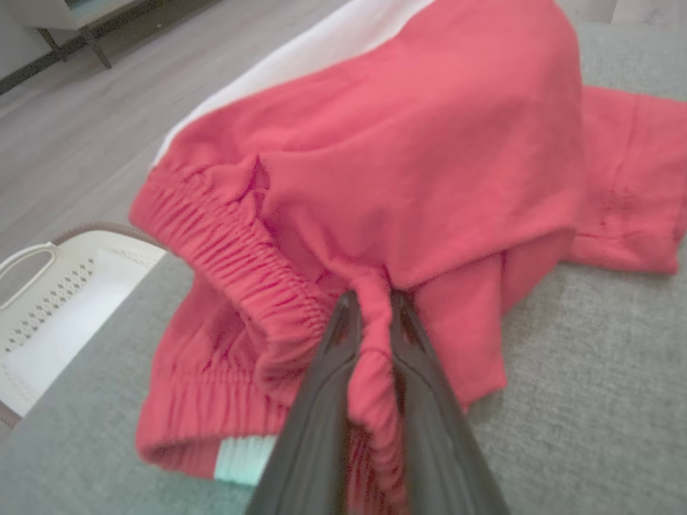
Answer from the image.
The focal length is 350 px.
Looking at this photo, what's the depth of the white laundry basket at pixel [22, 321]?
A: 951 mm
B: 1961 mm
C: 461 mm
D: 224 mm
C
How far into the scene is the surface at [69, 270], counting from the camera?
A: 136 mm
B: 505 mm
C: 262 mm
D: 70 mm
B
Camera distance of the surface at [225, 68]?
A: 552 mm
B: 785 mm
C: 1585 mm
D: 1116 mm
D
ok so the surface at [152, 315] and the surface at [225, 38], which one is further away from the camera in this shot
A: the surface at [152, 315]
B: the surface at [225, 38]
B
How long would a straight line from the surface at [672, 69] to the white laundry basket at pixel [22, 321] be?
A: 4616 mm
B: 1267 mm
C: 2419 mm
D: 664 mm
D
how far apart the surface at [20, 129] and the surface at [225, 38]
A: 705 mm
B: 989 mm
A
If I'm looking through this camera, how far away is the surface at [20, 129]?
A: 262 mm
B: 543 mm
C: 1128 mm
C
